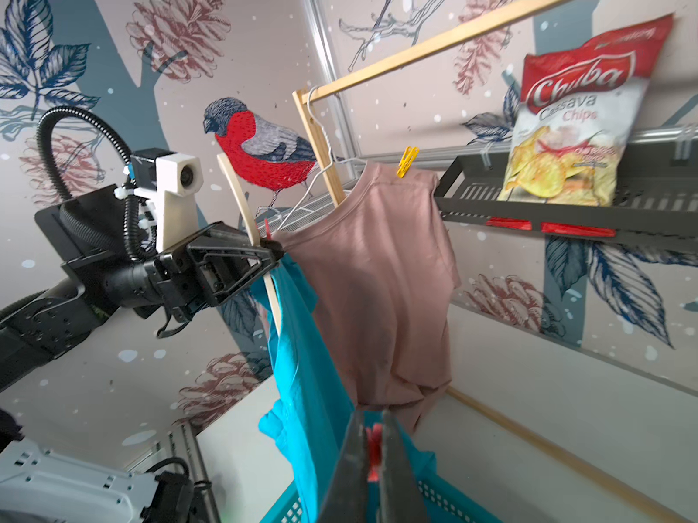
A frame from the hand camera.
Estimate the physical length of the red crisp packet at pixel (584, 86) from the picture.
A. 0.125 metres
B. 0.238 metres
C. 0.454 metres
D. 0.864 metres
B
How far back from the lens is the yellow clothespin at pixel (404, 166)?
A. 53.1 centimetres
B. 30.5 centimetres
A
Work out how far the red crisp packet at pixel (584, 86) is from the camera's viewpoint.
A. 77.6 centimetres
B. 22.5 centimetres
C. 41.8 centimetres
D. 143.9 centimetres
C
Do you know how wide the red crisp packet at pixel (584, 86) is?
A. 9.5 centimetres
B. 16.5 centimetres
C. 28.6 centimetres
B
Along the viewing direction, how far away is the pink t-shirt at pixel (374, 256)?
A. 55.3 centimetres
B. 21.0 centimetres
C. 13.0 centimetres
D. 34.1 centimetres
A
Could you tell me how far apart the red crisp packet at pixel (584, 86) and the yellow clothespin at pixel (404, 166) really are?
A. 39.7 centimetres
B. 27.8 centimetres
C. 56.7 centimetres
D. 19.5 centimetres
B
